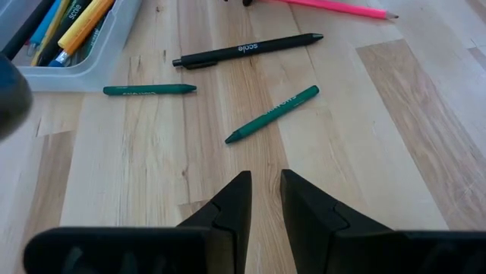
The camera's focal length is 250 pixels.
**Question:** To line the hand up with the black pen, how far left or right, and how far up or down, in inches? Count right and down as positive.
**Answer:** [-0.3, -2.2]

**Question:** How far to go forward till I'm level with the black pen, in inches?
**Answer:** 5.9

